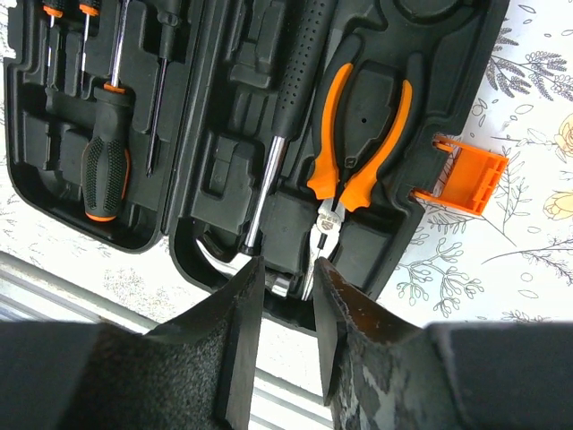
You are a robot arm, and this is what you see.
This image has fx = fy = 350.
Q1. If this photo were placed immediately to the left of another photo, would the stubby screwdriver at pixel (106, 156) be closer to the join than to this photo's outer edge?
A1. no

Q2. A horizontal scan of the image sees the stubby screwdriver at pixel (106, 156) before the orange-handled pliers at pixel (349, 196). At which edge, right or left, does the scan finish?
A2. right

